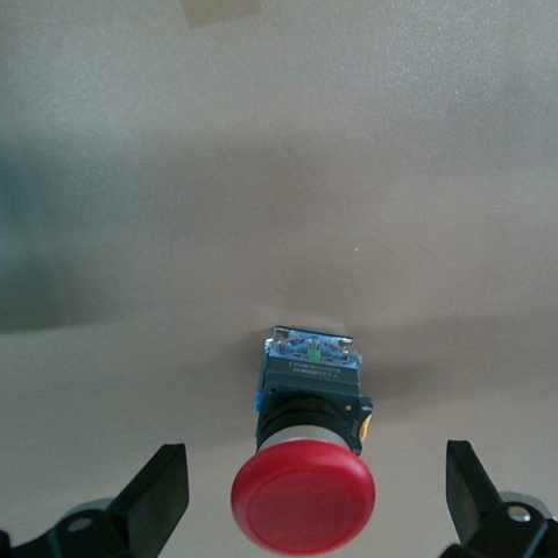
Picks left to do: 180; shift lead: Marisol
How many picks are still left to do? There are 180 picks left to do.
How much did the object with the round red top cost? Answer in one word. Unknown
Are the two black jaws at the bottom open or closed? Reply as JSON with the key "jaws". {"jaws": "open"}
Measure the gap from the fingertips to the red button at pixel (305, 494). approximately 47 millimetres
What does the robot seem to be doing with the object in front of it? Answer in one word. Grasping
